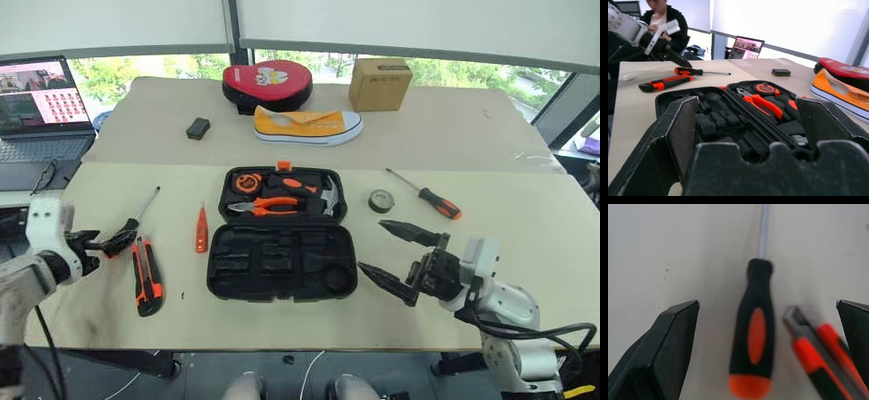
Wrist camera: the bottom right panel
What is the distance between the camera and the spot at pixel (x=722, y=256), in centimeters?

15.1 centimeters

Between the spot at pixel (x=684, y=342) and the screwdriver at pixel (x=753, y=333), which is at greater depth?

The screwdriver at pixel (x=753, y=333)

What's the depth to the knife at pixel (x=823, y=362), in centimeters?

11.3 centimeters

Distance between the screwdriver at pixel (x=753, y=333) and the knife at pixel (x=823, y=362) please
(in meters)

0.043 meters

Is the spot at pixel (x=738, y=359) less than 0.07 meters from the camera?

No

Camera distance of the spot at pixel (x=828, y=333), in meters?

0.124 meters

